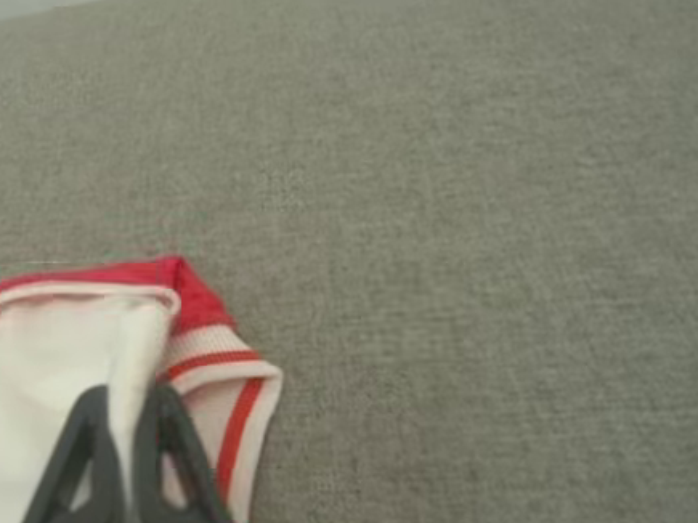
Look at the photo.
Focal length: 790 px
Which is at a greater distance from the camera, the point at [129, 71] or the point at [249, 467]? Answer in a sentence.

As for the point at [129, 71] and the point at [249, 467], the farther away is the point at [129, 71].

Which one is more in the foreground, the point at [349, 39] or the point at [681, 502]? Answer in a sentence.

Measured from the camera, the closer of the point at [349, 39] and the point at [681, 502] is the point at [681, 502].

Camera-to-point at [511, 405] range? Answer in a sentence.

Relative to the camera, the point at [511, 405] sits at a depth of 163 millimetres.

